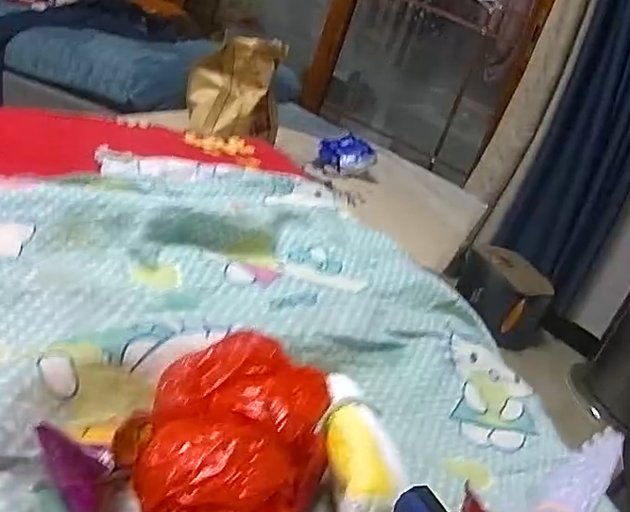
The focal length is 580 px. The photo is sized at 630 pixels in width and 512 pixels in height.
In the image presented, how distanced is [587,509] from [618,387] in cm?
180.2

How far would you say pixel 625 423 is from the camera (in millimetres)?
1733

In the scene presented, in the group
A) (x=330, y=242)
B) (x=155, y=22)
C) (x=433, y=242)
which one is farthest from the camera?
(x=155, y=22)

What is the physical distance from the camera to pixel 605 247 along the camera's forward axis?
2063mm

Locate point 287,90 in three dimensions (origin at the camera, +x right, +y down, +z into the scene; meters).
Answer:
(-0.084, -0.642, 2.198)

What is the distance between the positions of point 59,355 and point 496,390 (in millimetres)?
285

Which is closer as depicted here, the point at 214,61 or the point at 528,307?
the point at 214,61

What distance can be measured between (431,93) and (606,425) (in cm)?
149.1

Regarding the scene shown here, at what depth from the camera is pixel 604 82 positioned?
5.952 ft

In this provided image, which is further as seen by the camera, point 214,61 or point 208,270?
point 214,61

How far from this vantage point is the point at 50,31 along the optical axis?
5.721 ft

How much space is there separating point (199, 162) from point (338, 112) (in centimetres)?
215.0

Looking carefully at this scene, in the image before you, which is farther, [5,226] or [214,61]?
[214,61]

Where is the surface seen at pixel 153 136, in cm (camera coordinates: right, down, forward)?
(-16.5, -12.9, 59.0)

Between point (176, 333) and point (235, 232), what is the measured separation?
15.6 cm

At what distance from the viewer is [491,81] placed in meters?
2.32

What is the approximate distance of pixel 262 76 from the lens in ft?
3.39

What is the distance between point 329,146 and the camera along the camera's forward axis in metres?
1.38

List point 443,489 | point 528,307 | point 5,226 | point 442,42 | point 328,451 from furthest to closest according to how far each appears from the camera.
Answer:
point 442,42
point 528,307
point 5,226
point 443,489
point 328,451

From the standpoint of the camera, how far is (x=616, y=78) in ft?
5.84

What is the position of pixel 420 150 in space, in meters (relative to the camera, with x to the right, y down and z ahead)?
(0.478, -0.464, 2.516)

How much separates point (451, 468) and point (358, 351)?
86 mm

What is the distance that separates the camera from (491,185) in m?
2.06
